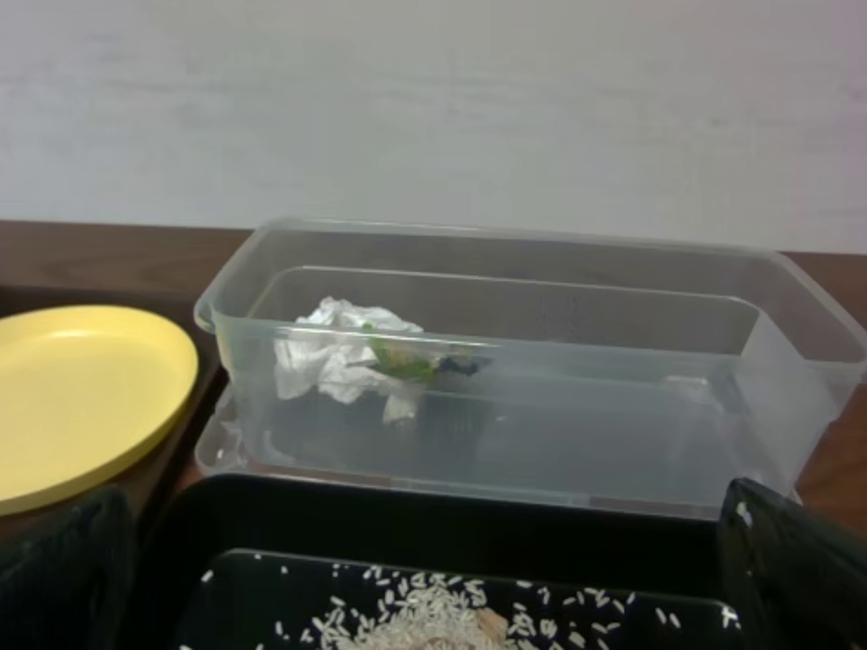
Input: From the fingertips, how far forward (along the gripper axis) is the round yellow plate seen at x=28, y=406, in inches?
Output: 9.1
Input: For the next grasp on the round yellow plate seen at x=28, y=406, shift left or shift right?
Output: left
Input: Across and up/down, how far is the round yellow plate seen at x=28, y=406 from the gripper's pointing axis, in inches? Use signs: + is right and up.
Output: (-9.4, -5.0)
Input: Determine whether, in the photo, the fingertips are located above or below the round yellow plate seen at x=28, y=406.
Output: below
